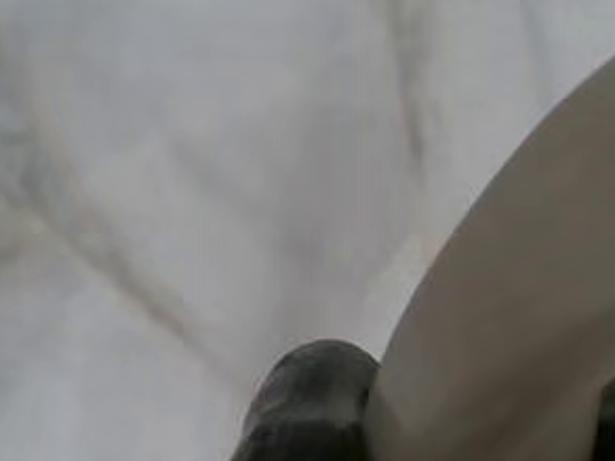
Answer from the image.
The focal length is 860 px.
Out of the point at (293, 365) and the point at (388, 209), the one further from the camera is the point at (388, 209).
From the lens, the point at (137, 299) is about 0.653m away.
From the lens, the point at (114, 64) is about 0.698m away.
In the real scene, the point at (293, 365) and the point at (519, 432) are separated by 0.036m, point to point.
The point at (519, 432) lies at roughly 0.062m from the camera.
The photo places the point at (26, 91) at a depth of 0.687m.
The point at (331, 224) is at a depth of 0.679m.
The estimated distance from the point at (114, 64) to the point at (26, 91) is 0.072m.
